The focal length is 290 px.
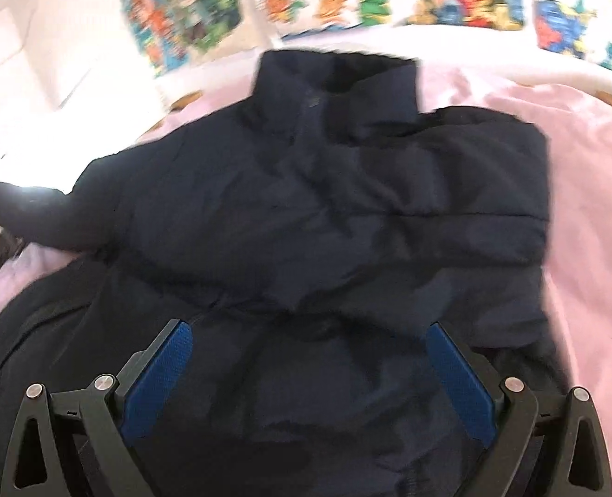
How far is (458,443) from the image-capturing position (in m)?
0.118

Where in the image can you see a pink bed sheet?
(607,229)

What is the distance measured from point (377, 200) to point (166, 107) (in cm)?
97.7

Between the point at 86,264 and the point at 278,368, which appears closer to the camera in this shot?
the point at 278,368

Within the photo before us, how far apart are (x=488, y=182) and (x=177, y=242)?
27.2 cm

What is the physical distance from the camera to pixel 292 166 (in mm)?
289

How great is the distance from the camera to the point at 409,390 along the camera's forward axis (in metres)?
0.148

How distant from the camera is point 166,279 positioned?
0.782ft

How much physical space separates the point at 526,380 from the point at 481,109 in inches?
10.61

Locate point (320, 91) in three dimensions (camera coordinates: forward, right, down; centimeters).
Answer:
(33.2, 1.9, -20.1)

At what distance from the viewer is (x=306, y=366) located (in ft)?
0.560

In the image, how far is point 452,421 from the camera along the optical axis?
128 mm

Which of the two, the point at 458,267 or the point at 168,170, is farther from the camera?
the point at 168,170

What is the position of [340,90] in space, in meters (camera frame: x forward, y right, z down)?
(0.331, 0.045, -0.204)

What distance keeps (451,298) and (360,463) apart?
0.385ft

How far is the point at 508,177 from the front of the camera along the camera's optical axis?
0.183 metres

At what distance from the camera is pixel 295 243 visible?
23.5cm

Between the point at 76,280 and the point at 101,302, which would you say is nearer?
the point at 101,302

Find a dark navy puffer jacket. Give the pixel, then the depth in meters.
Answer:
[328, 206], 0.256 meters
